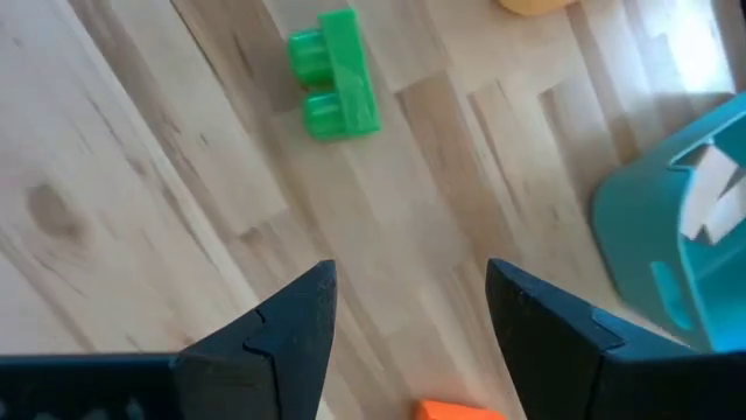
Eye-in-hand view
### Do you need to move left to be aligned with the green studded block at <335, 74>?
yes

